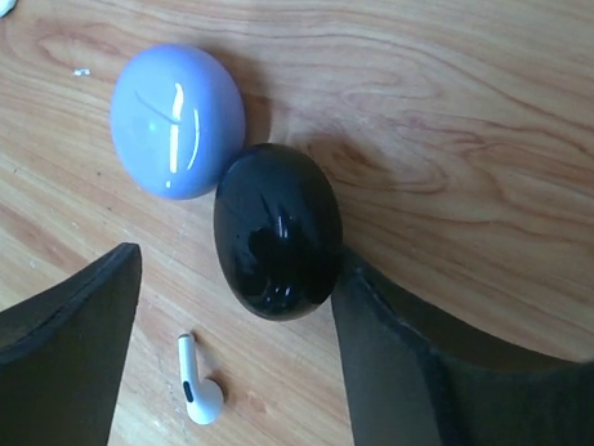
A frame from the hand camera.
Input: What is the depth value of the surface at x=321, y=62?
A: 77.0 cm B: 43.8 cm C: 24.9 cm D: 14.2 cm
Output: D: 14.2 cm
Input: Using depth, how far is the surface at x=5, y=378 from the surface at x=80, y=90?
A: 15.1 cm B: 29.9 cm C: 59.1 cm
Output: A: 15.1 cm
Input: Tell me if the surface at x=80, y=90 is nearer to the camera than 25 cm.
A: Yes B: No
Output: A: Yes
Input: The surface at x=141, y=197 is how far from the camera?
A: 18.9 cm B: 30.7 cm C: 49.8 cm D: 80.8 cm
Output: A: 18.9 cm
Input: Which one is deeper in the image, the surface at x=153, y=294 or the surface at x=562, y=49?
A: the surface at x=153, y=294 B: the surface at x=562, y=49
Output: A: the surface at x=153, y=294
